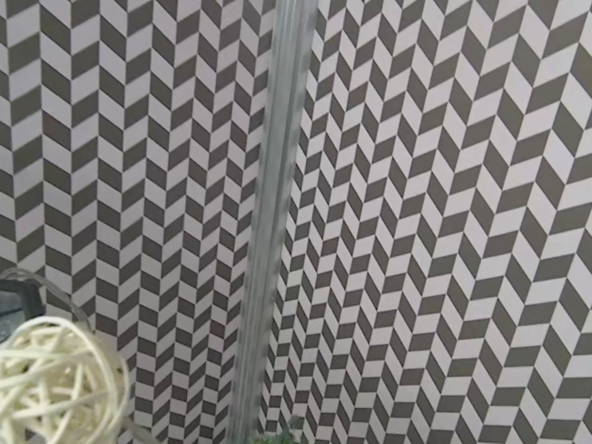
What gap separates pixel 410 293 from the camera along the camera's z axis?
21.44 inches

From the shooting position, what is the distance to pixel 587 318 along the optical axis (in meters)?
0.42

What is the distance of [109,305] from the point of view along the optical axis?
58.7cm

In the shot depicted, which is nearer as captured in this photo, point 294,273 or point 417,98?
point 417,98

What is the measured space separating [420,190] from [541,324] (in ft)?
0.51

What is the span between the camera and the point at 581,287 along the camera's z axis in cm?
42.6

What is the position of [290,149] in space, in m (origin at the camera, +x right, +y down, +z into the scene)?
(-0.008, -0.080, 0.655)

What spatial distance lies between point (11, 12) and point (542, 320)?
497 mm

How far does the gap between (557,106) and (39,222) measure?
1.511 feet

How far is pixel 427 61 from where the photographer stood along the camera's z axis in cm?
51.0

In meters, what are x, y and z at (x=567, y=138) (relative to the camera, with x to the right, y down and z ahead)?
(0.206, -0.058, 0.426)

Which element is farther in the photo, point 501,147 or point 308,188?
point 308,188

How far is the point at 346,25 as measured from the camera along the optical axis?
1.886 feet

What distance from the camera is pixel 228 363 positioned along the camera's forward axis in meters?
0.74

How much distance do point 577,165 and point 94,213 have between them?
17.21 inches

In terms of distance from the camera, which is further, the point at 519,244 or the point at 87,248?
the point at 87,248

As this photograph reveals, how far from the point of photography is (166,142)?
579 millimetres
